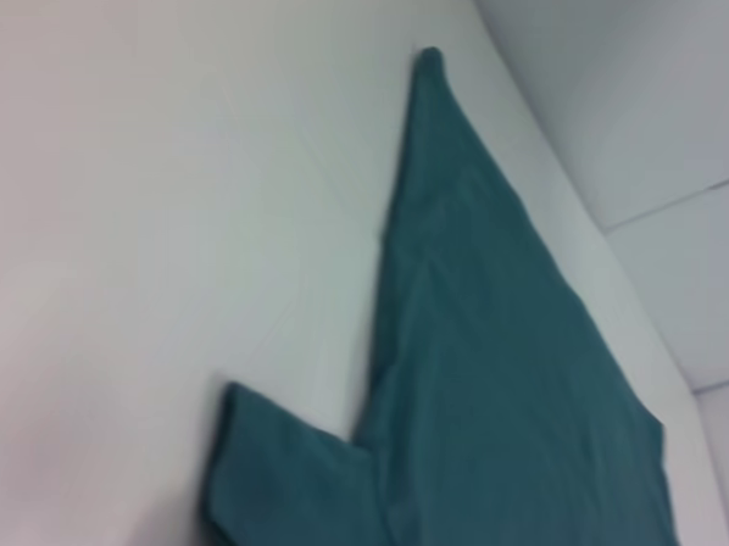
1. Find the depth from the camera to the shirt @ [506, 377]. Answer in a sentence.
The camera is separated from the shirt @ [506, 377] by 20.1 in.
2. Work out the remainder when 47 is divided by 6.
The remainder is 5.
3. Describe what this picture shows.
A dark teal garment, apparently a shirt, lies on a smooth pale surface, with light grey panels or tiles at the right.
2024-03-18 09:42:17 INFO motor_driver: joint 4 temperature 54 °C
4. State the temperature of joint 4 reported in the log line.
The reported temperature of joint 4 is 54 °C.
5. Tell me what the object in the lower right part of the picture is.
It is a dark teal piece of fabric that looks like a shirt.
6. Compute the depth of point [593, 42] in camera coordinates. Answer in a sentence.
Point [593, 42] has a depth from the camera of 34.9 in.
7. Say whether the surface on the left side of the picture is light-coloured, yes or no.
Yes, the surface on the left is light-coloured.
